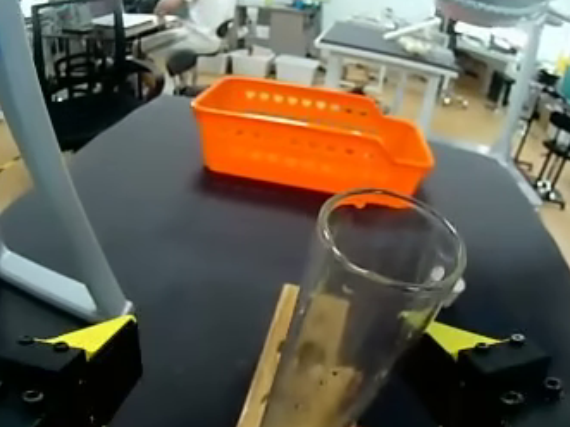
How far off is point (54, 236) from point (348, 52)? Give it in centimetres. 153.2 cm.
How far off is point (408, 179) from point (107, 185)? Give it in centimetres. 35.9 cm.
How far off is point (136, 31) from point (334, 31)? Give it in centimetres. 110.6 cm.
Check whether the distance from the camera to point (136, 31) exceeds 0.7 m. Yes.
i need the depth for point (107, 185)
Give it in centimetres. 40.2 cm.
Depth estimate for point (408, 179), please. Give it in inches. 16.3 in.
